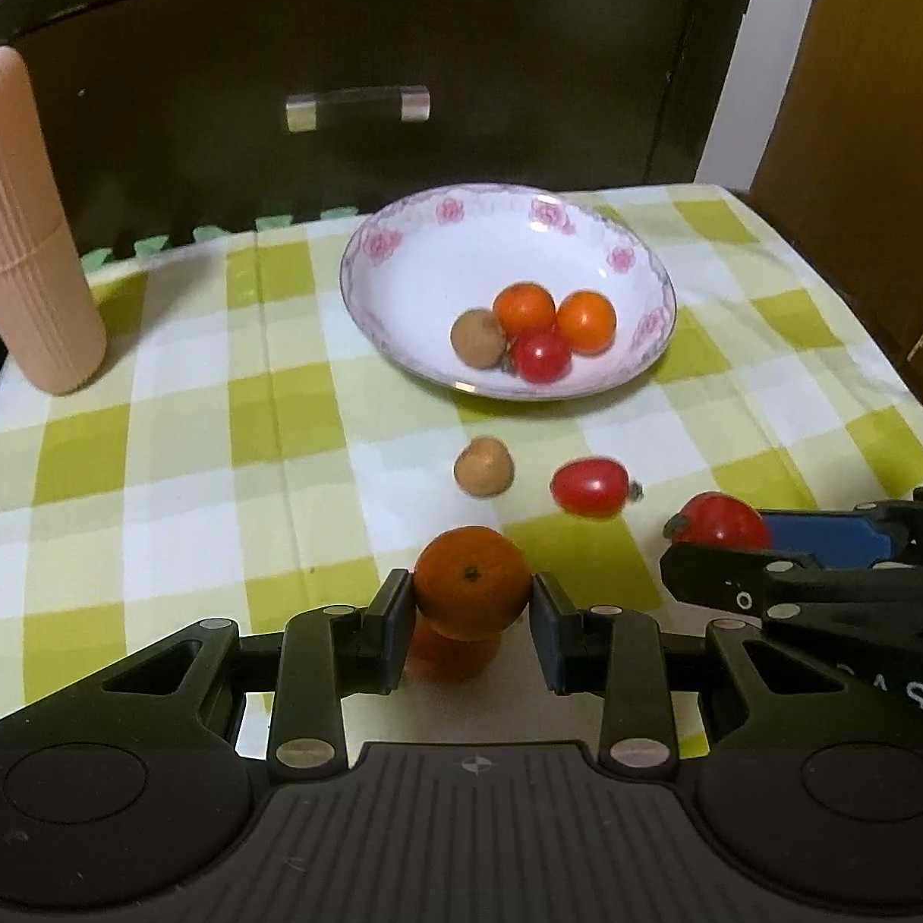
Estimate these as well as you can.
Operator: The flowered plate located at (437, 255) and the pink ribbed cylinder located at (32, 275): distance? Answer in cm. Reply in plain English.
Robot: The flowered plate located at (437, 255) and the pink ribbed cylinder located at (32, 275) sit about 23.0 cm from each other.
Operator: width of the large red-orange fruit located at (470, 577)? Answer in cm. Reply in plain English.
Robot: For the large red-orange fruit located at (470, 577), the width is 3.0 cm.
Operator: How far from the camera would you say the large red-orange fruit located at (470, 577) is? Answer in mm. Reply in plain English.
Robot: Measured from the camera, the large red-orange fruit located at (470, 577) is 140 mm away.
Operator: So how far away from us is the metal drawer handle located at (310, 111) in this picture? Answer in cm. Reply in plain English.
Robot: The camera sees the metal drawer handle located at (310, 111) at a depth of 28.8 cm.
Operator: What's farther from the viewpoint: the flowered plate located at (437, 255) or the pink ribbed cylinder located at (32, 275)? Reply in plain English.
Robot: Between the flowered plate located at (437, 255) and the pink ribbed cylinder located at (32, 275), the greater distance from the camera belongs to the flowered plate.
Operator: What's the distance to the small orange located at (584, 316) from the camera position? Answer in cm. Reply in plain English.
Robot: The small orange located at (584, 316) has a depth from the camera of 27.7 cm.
